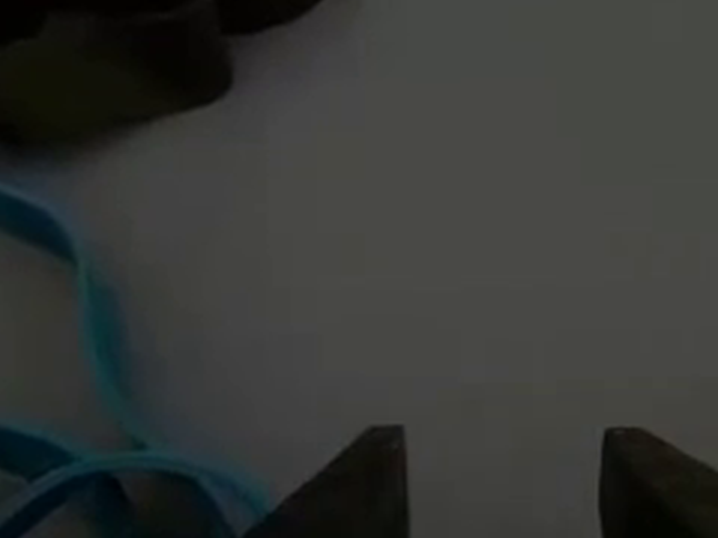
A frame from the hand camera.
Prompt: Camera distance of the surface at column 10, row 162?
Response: 18.2 centimetres.

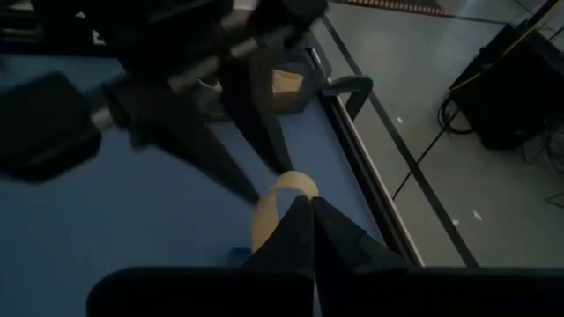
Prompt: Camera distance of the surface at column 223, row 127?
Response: 39.8 centimetres.

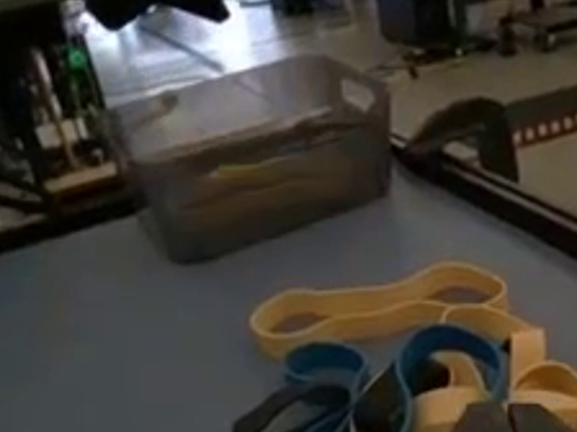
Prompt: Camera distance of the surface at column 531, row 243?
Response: 52.0 centimetres.

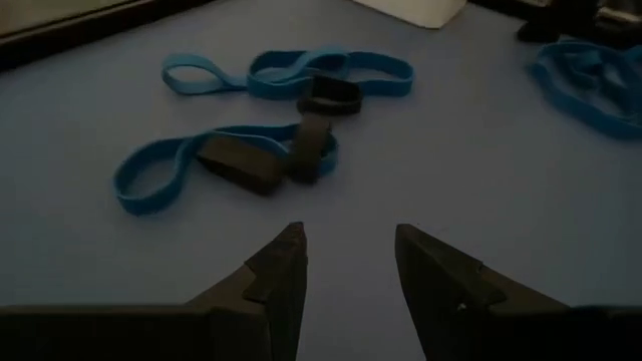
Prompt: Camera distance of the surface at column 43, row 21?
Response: 26.9 centimetres.

